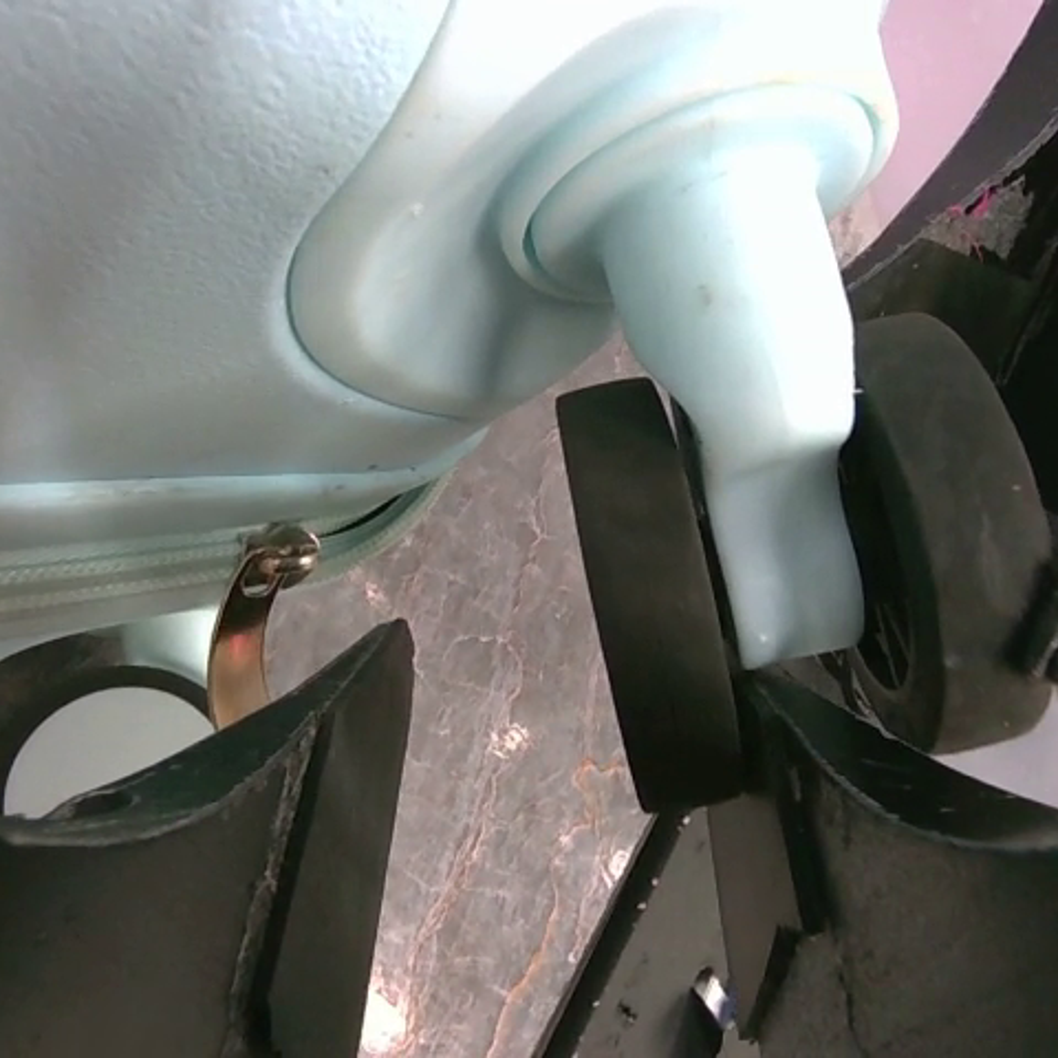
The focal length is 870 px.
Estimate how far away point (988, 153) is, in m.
0.139
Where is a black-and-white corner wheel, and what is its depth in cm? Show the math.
Position in the image: (642, 545)
Opposite edges: (605, 384), (699, 803)
Size in the image = √((699 − 605)² + (803 − 384)²) = 429 px
Actual size ≈ 5.1 cm
Depth = focal length × actual size / size in the image = 870 × 5.1 / 429 = 10.3 cm
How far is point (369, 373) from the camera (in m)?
0.105
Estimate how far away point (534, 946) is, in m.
0.302
